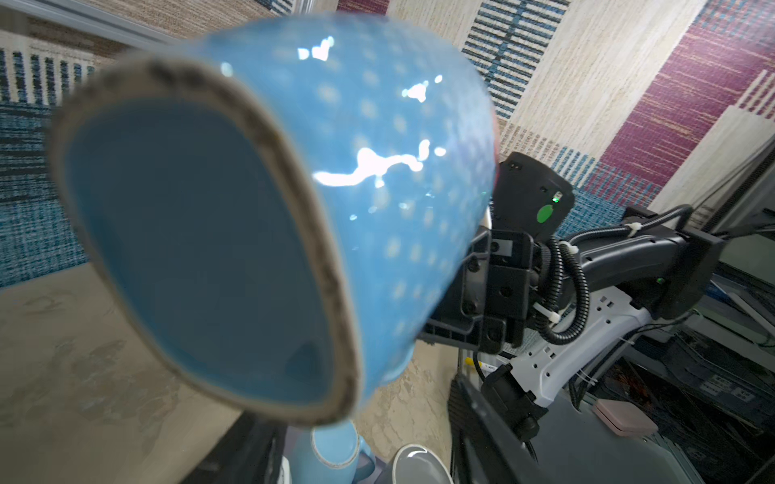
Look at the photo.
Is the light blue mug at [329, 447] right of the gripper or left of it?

left

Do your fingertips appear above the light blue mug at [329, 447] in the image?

yes

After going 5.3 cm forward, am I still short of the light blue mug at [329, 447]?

yes

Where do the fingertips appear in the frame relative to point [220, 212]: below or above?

below

